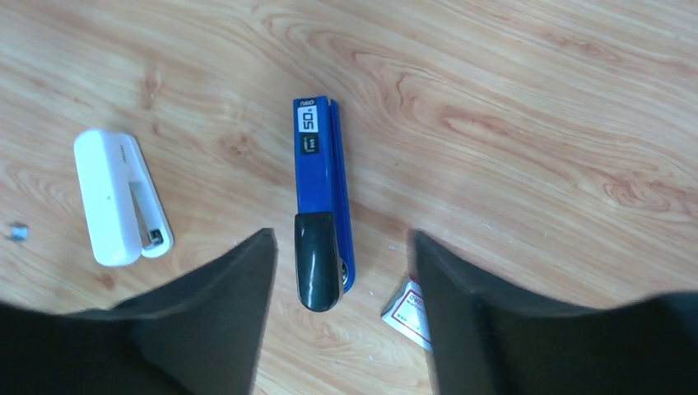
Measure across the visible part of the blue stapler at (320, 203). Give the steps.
Actual size: about 14.0 cm
Endpoints: (313, 98), (328, 308)
Size in pixels = sqrt((328 - 313)^2 + (308 - 98)^2) = 211 px
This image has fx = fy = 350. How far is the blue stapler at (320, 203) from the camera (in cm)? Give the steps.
Distance from the camera = focal length * actual size / size in pixels = 350 * 14.0 / 211 = 23.2 cm
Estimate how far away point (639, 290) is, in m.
0.257
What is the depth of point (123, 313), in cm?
6.4
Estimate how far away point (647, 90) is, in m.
0.247
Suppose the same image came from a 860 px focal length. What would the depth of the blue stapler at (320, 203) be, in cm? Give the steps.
Distance from the camera = focal length * actual size / size in pixels = 860 * 14.0 / 211 = 57.1 cm
